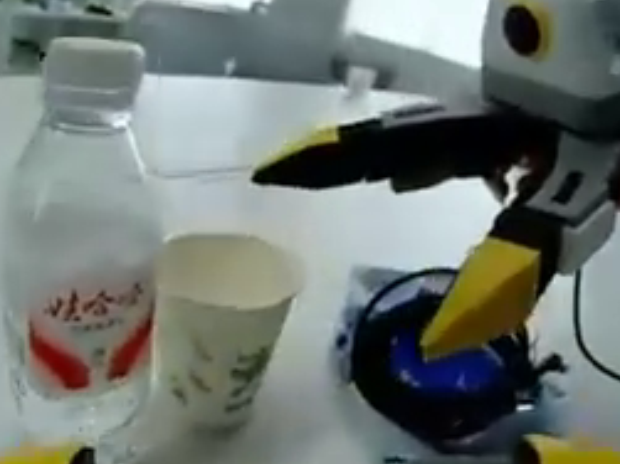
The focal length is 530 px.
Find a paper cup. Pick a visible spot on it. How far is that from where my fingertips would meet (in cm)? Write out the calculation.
Where the fingertips would meet: at (279, 431), depth ≈ 12.4 cm
Paper cup: at (228, 287), depth ≈ 26.3 cm
Ahead = object depth − fingertip depth = 26.3 − 12.4 = 13.9 cm
Right of the fingertips ≈ -2.8 cm
Down from the fingertips ≈ -2.1 cm
Total distance = √(ahead² + right² + down²) = √(13.9² + (-2.8)² + (-2.1)²) = 14.3 cm
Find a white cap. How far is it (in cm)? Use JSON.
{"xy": [92, 72], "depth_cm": 14.1}
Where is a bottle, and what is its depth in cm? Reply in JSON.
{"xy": [80, 201], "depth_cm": 14.7}
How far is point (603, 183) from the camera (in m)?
0.168
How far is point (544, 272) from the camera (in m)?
0.151
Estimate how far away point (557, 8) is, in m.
0.184
